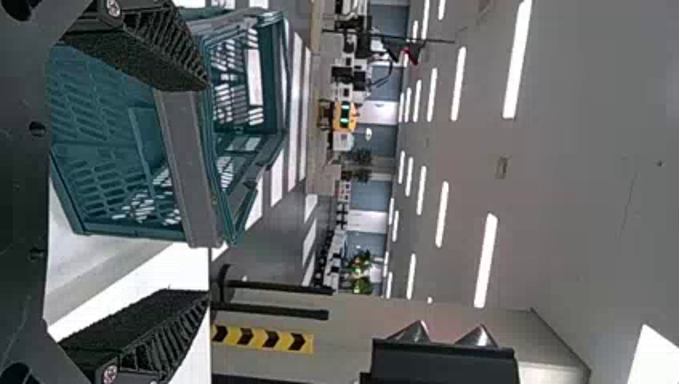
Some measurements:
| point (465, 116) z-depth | 18.5 feet |
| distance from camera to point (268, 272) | 14.1 feet |
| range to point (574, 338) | 8.3 feet |
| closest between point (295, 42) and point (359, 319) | Point (359, 319) |
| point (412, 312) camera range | 9.8 feet |
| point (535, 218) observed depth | 10.5 feet |
